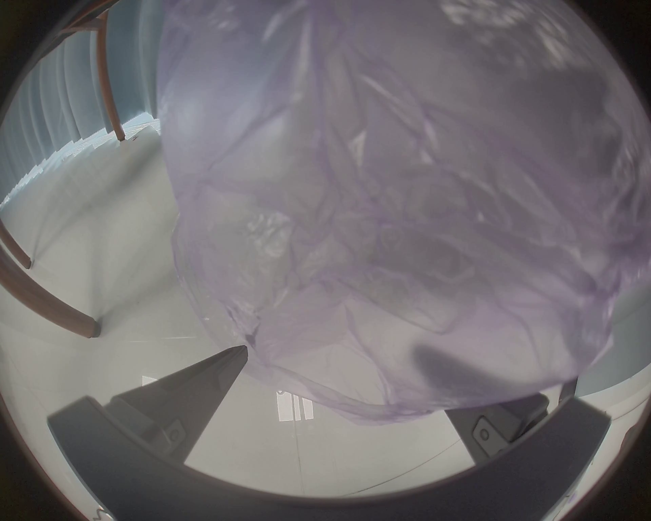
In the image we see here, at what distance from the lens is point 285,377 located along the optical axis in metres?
0.163

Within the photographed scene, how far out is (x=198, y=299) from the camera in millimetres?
178
